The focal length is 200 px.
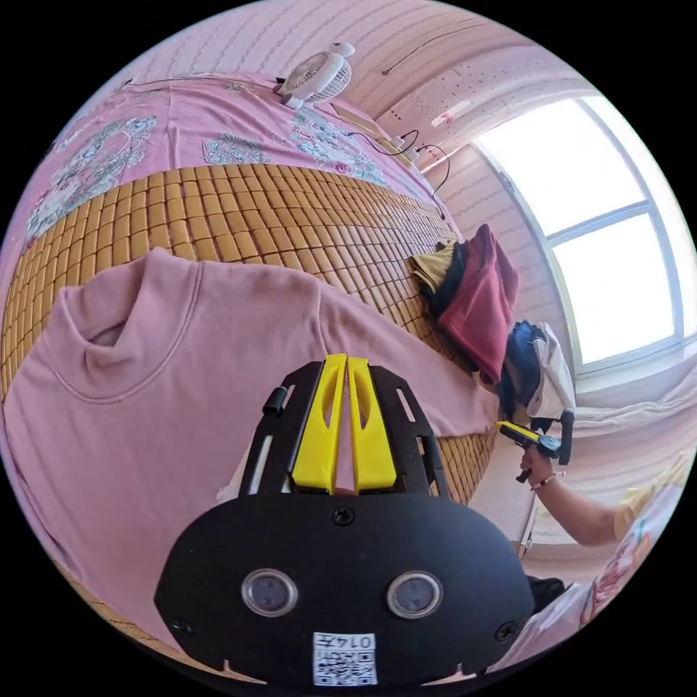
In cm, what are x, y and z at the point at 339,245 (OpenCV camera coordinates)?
(-2.3, -19.8, 33.5)

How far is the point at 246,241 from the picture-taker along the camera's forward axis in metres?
0.23

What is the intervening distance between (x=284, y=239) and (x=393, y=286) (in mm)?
233

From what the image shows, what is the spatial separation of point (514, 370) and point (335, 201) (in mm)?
766

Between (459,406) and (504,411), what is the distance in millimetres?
431

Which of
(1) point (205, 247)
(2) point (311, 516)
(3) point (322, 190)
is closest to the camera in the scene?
(2) point (311, 516)

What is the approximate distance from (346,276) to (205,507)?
1.184 ft

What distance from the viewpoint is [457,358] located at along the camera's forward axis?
18.73 inches

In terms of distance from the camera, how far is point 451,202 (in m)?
1.30

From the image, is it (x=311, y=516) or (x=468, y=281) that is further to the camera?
(x=468, y=281)

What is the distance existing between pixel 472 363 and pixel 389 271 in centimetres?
31.5

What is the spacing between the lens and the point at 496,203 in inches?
42.49

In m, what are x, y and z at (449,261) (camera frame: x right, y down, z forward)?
(0.278, -0.270, 0.505)

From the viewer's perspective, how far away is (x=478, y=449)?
0.52 meters

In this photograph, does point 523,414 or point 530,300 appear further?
point 530,300

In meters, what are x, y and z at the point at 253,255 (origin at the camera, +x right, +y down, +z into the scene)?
(-0.135, -0.136, 0.240)

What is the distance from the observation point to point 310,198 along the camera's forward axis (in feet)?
1.03

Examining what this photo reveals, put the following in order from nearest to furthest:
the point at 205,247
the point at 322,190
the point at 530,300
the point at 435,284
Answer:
1. the point at 205,247
2. the point at 322,190
3. the point at 435,284
4. the point at 530,300

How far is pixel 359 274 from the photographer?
0.35 m

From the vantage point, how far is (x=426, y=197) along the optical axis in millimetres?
707

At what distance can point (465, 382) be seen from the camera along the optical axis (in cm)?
44.7

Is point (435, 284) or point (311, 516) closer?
point (311, 516)

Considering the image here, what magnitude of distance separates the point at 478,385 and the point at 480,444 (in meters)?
0.21
